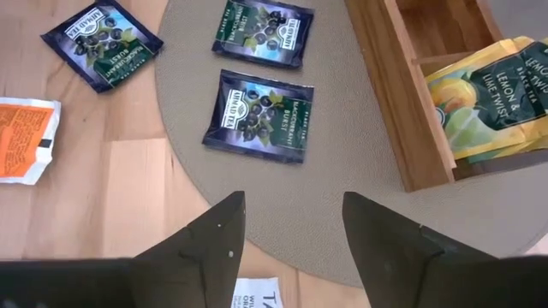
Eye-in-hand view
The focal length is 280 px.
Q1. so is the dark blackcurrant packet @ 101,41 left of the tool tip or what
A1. yes

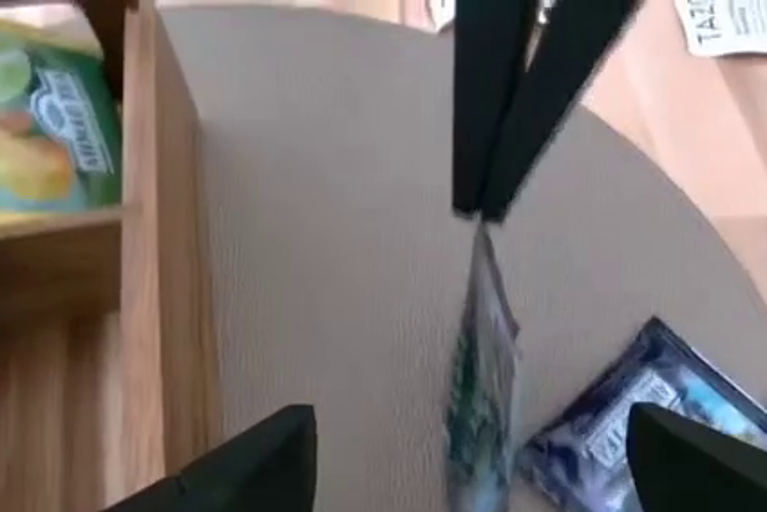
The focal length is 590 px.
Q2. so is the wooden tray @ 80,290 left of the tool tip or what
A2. yes

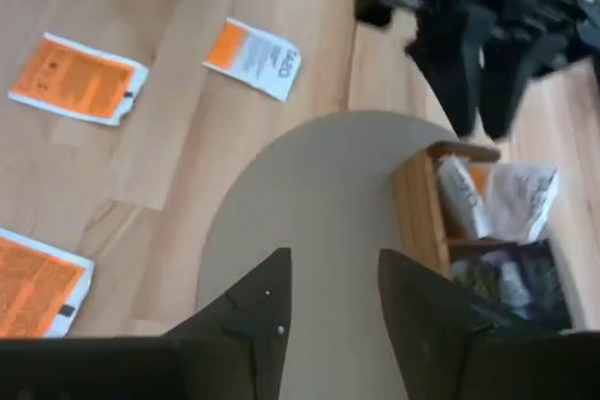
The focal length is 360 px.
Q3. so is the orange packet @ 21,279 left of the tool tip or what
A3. yes

